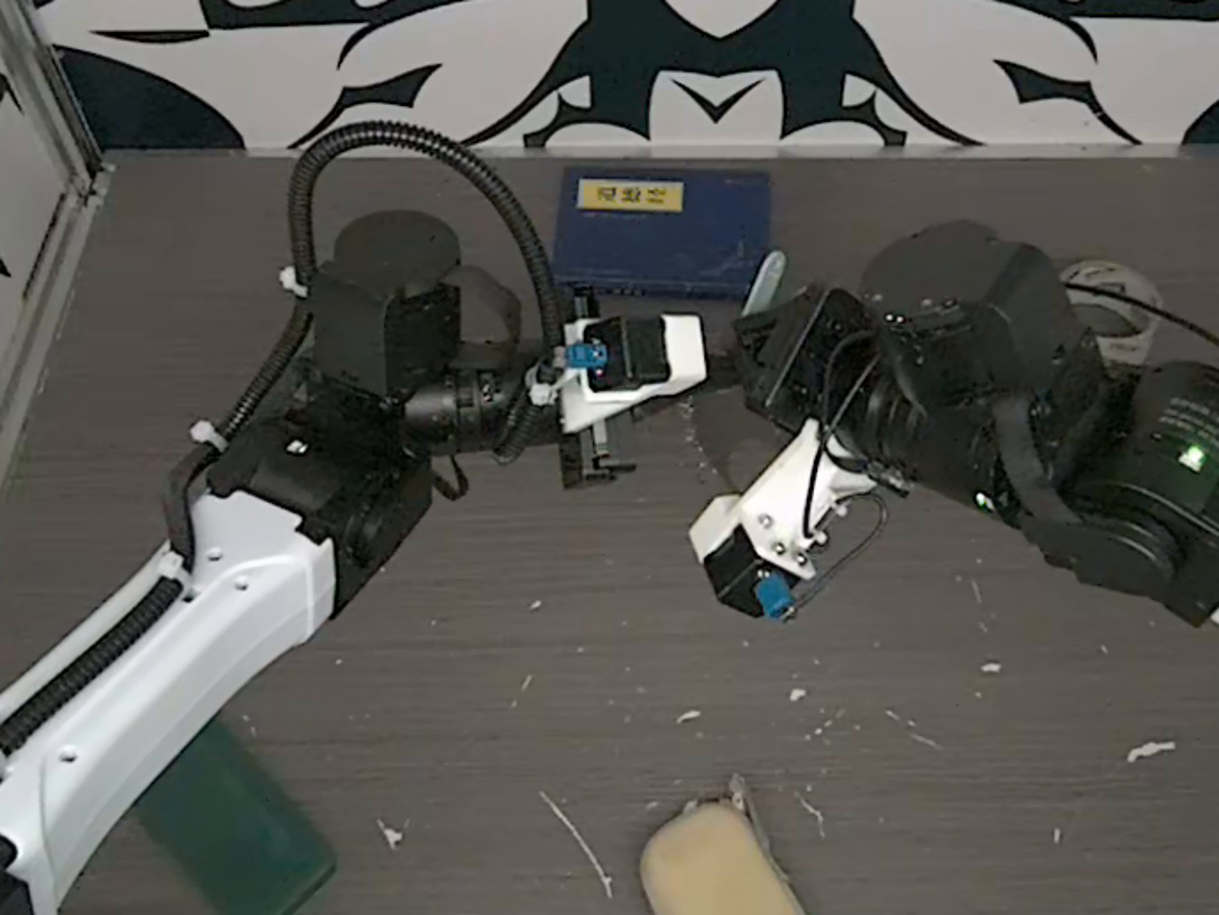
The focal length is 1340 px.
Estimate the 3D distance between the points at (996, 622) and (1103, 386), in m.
0.478
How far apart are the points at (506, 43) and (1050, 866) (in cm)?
77.0
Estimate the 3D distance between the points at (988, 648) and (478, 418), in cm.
47.1
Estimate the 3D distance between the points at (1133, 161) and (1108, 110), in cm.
5.3
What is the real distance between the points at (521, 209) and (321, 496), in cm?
15.2
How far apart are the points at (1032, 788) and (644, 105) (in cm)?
66.5
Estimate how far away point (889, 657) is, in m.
0.930
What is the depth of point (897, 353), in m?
0.502
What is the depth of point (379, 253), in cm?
60.2
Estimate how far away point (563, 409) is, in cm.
65.3
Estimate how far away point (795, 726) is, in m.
0.901
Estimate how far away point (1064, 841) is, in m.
0.851
